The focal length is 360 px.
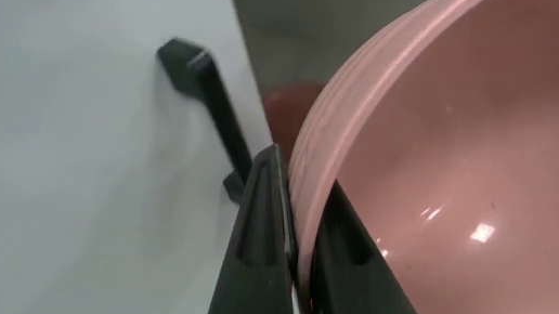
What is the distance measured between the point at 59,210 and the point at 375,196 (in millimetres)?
117

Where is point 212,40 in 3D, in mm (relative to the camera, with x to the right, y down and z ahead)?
(-26, -45, 141)

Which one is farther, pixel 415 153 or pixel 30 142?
pixel 415 153

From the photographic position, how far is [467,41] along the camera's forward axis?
0.120 metres

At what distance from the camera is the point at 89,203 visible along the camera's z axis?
0.404 feet

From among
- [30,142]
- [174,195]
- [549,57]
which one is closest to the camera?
[30,142]

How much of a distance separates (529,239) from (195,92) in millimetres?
149

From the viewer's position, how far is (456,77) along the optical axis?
129 millimetres

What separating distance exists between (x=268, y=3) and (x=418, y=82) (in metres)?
0.564

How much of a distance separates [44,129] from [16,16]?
31mm

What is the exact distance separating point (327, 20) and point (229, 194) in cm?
47.5

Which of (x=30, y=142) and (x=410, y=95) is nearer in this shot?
(x=30, y=142)

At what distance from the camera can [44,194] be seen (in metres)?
0.109

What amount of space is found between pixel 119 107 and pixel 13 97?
0.032m

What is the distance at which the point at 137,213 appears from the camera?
14.3cm

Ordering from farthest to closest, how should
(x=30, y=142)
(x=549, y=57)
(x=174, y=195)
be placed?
1. (x=174, y=195)
2. (x=549, y=57)
3. (x=30, y=142)

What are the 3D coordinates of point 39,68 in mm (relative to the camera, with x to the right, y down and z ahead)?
(-66, -24, 96)

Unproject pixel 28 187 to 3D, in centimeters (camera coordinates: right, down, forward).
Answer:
(-7.7, 0.9, 10.4)

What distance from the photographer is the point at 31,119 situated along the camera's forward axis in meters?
0.099

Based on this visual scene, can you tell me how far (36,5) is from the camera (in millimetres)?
90

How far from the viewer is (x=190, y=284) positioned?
192mm

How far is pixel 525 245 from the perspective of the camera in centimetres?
15.3
